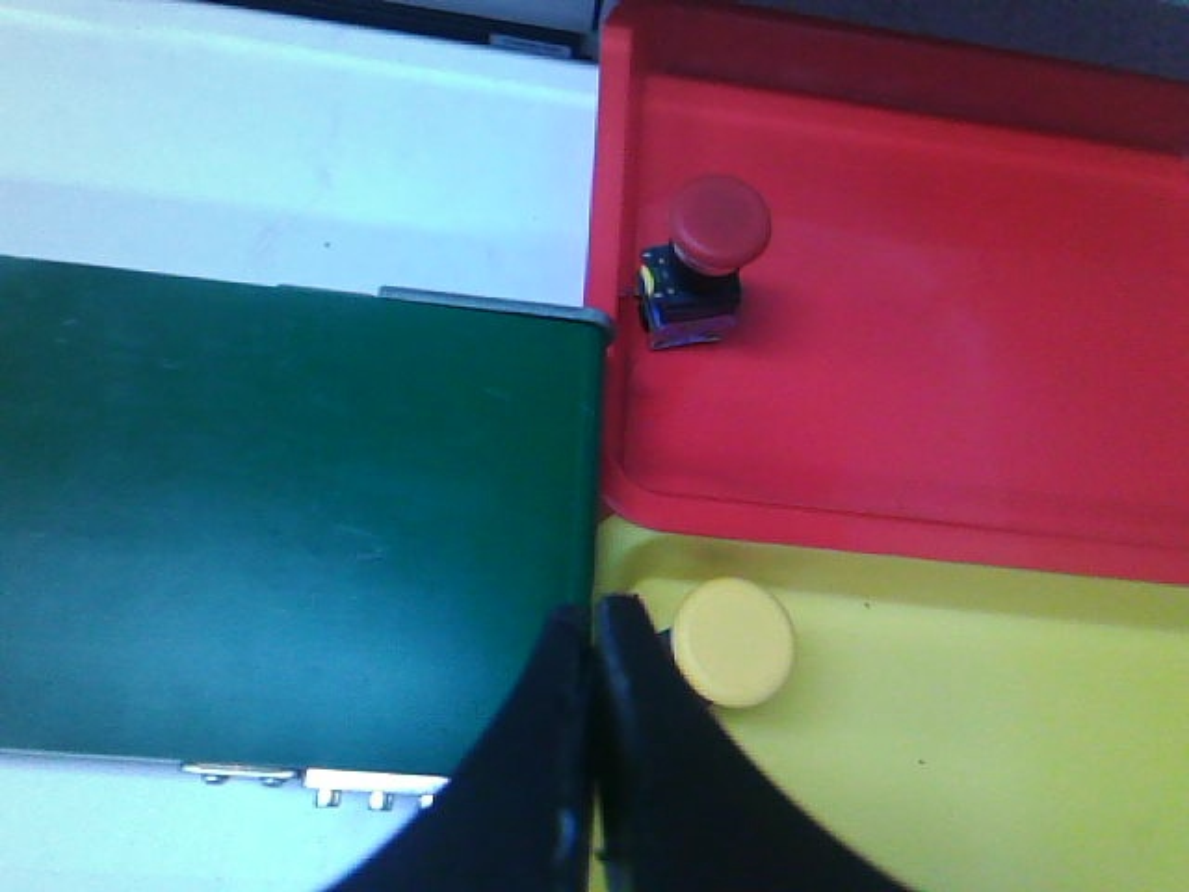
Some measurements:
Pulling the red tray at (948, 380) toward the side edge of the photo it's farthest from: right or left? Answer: left
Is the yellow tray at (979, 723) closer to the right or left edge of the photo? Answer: right
